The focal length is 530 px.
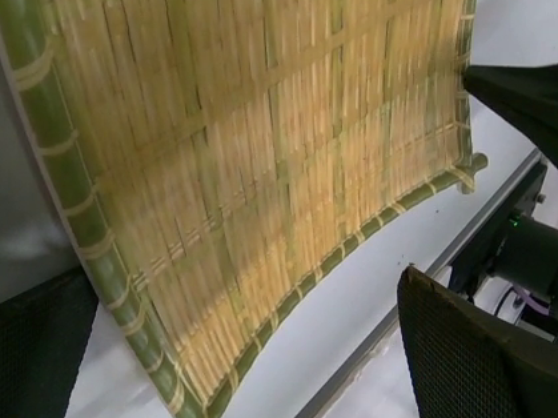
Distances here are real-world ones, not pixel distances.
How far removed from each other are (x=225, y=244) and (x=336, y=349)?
16.3cm

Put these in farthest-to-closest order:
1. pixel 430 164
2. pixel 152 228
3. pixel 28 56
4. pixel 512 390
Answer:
pixel 430 164, pixel 152 228, pixel 28 56, pixel 512 390

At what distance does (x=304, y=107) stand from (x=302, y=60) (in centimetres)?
1.7

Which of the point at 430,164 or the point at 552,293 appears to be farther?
the point at 552,293

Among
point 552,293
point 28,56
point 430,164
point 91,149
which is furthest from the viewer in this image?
point 552,293

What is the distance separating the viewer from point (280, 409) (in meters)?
0.29

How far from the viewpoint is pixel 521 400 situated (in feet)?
0.25

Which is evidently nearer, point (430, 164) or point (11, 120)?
point (11, 120)

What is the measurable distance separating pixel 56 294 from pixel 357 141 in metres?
0.14

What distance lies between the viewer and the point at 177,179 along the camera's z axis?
0.502 feet

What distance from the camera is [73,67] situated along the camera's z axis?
0.372 ft

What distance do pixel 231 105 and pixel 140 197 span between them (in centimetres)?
4.0

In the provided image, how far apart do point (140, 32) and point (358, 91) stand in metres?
0.11

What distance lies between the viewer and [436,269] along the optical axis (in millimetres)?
411

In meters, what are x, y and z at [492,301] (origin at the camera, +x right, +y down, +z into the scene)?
(0.239, 0.104, 0.591)

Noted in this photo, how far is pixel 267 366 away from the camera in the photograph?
25.4 centimetres

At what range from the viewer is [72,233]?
0.418 ft

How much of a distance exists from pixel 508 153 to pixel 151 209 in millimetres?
367

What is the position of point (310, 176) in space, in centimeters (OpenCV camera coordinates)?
(1.3, -1.3, 20.8)

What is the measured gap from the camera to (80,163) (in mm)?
121

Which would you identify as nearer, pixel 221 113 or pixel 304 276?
pixel 221 113

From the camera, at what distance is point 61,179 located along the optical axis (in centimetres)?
11.7

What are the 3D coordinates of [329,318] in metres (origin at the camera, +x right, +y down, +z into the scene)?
(0.028, 0.061, 0.289)
